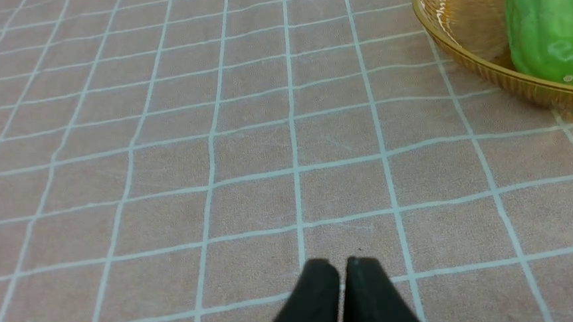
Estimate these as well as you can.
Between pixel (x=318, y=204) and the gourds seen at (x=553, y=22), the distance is 15cm.
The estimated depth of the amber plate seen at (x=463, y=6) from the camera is 39cm.
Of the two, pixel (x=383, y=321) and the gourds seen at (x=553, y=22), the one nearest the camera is pixel (x=383, y=321).
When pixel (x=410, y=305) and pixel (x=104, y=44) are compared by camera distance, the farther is pixel (x=104, y=44).
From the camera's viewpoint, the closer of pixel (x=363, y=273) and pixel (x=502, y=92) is pixel (x=363, y=273).
